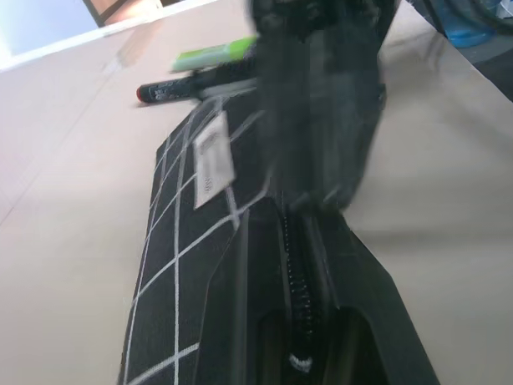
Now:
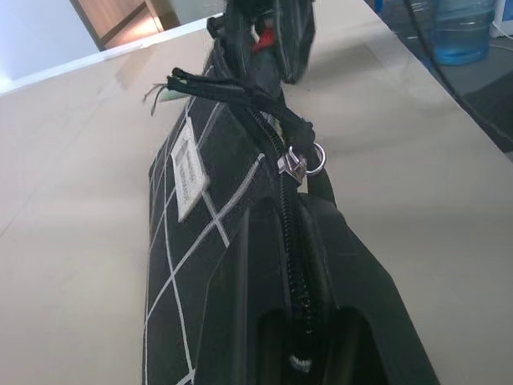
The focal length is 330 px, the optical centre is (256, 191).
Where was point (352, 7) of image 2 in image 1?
out of view
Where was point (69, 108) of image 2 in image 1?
[72, 84]
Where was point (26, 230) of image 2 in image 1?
[35, 205]
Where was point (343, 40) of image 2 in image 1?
hidden
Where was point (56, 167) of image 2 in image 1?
[62, 143]
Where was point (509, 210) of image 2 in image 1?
out of view
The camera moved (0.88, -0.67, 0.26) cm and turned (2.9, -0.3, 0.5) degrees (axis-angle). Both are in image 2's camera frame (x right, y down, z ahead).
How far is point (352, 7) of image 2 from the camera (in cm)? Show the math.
Match in image 1: out of view, so can't triangulate
Estimated depth ≈ 45.7 cm
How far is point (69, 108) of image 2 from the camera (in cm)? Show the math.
Match in image 1: (72, 84)
Lens distortion: small
With the camera's turn undone = (72, 84) rotated by (-2.9, 0.3, -0.5) degrees = (76, 104)
Parallax in x = 76 − 69 = 7 px, too small to triangulate
Estimated depth ≈ 53.8 cm
